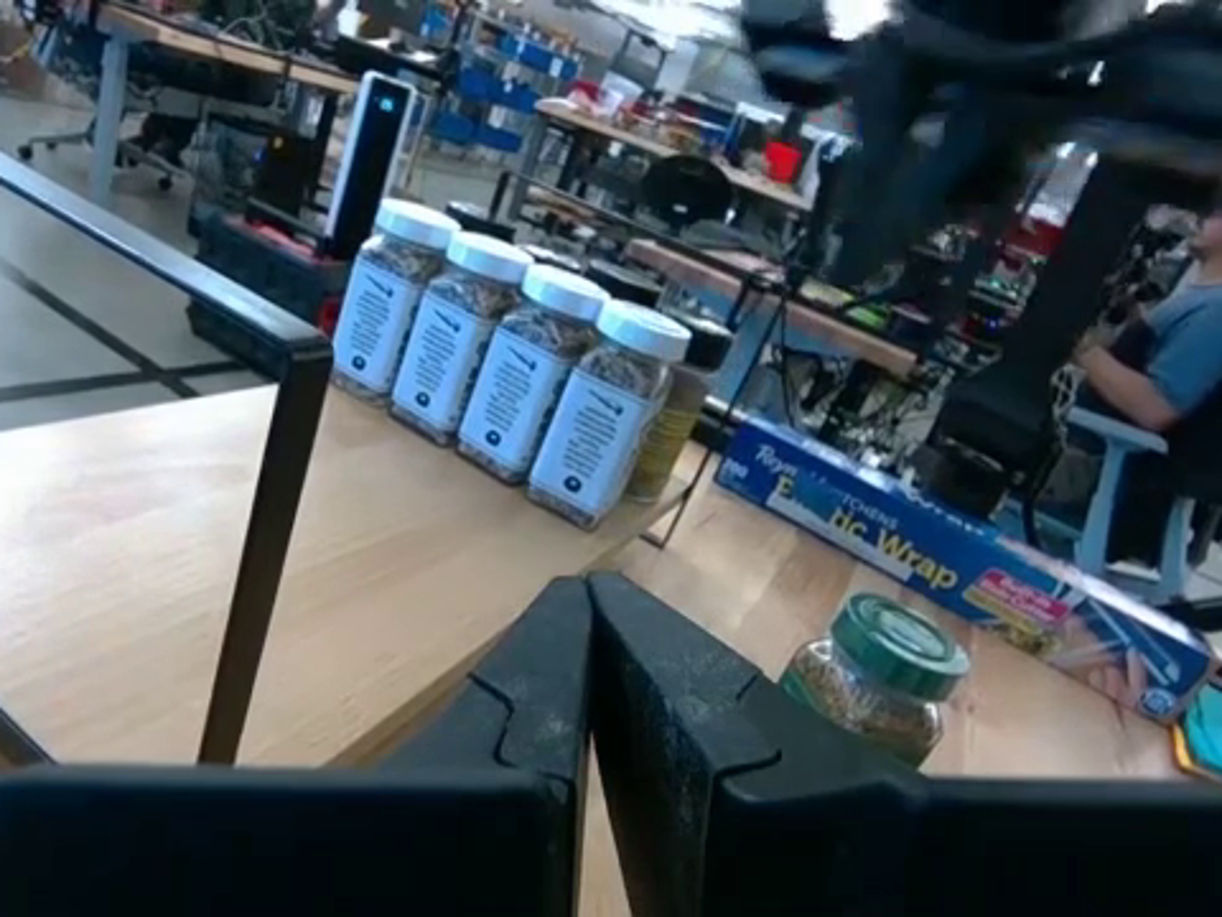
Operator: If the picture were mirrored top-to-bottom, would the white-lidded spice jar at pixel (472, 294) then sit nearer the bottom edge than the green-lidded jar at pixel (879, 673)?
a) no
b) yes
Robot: b
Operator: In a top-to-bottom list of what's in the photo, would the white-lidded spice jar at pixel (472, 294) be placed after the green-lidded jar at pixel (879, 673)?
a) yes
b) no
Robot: b
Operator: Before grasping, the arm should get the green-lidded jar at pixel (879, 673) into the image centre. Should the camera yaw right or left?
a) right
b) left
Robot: a
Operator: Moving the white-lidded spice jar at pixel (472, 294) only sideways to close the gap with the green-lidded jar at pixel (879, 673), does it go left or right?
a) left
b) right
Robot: b
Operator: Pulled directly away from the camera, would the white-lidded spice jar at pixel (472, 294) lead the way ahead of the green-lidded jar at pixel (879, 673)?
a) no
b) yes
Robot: b
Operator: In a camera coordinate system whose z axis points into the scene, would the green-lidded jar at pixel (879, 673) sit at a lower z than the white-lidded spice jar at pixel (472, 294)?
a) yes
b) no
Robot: a
